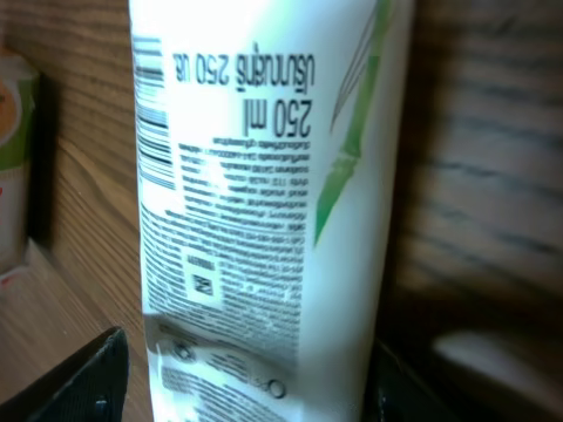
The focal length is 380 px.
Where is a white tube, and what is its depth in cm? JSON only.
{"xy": [271, 75], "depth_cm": 6.1}
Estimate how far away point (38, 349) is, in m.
0.27
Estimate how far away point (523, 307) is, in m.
0.07
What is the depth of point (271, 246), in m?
0.07
